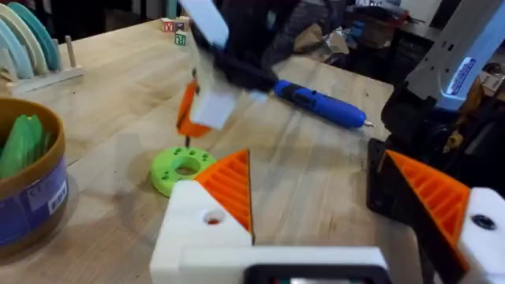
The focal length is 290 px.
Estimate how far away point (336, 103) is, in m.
0.590
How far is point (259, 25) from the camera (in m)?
0.219
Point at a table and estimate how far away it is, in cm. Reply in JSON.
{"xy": [316, 166], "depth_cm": 47.0}
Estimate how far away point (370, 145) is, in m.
0.541
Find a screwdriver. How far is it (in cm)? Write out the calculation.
Position in the image: (319, 103)
Endpoints: (318, 115), (327, 95)
Span in the image = sqrt((327 - 318)^2 + (115 - 95)^2) = 22 px
True span ≈ 4.5 cm
Depth = focal length * true span / span in the image = 290 * 4.5 / 22 = 59.3 cm
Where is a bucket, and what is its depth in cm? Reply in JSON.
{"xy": [28, 185], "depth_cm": 22.9}
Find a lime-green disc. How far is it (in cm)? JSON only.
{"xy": [182, 169], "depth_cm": 40.1}
